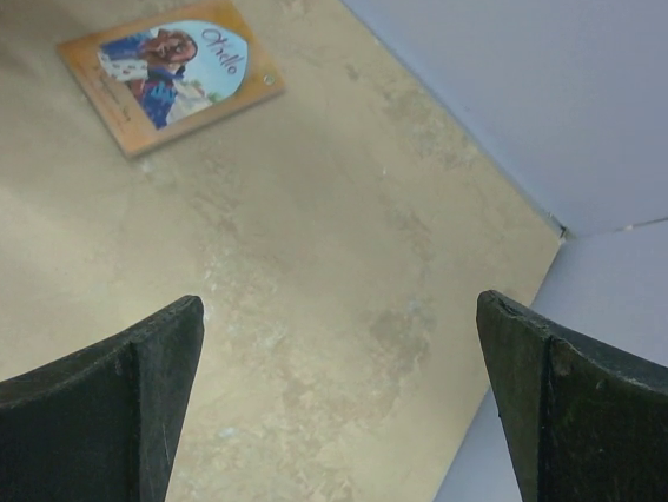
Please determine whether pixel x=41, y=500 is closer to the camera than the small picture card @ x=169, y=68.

yep

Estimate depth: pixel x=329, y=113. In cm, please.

57.1 cm

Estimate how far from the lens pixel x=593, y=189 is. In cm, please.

64.2 cm

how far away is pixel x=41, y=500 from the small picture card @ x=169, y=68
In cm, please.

49.7 cm

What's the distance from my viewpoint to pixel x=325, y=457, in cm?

49.7 cm

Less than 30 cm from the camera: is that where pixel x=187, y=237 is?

nope

